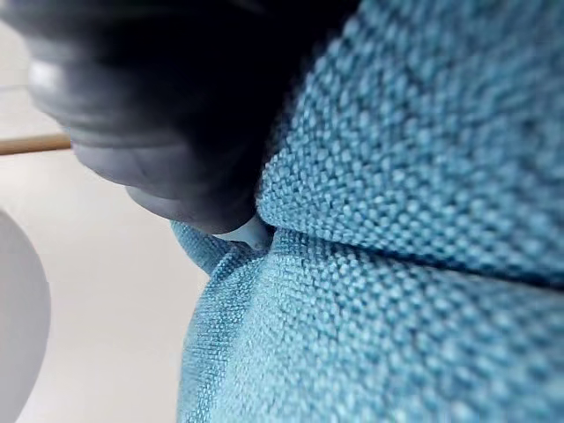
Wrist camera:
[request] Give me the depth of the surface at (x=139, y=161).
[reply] Roughly 60 mm
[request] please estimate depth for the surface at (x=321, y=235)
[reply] Roughly 66 mm
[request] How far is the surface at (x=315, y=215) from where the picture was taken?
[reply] Roughly 62 mm
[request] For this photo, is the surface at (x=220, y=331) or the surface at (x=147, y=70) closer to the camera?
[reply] The surface at (x=147, y=70)
